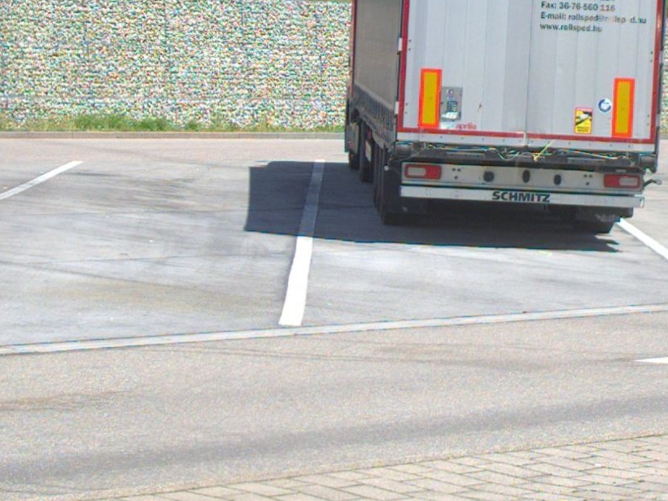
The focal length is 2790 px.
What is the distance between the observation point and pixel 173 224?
91.7 ft

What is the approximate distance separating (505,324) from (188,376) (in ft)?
15.4

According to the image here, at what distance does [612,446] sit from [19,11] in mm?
40137

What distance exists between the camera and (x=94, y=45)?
5147 centimetres

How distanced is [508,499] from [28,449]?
108 inches

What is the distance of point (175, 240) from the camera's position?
2594 cm

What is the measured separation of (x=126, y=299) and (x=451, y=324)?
2.45 meters

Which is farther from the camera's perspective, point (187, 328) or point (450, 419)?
point (187, 328)

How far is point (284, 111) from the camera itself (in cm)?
5437

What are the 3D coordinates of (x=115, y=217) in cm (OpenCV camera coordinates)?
(-223, -33, 2847)

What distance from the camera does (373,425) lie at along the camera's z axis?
1289cm

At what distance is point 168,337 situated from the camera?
18271mm

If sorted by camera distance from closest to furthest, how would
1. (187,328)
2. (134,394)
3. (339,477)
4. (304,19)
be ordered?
(339,477)
(134,394)
(187,328)
(304,19)

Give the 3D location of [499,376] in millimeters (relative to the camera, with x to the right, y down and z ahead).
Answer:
(913, 694, 15457)

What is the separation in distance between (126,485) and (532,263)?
14600 mm

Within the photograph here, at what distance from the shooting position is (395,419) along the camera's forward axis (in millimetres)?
13110

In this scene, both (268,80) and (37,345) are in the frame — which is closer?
(37,345)

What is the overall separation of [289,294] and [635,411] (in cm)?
792

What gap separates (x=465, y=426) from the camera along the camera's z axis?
41.9ft

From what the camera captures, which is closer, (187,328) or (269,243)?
(187,328)

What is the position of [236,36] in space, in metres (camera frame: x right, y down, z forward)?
(-1.90, -4.12, 53.95)

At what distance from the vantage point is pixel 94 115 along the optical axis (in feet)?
166

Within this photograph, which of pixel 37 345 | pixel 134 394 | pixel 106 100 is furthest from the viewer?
pixel 106 100
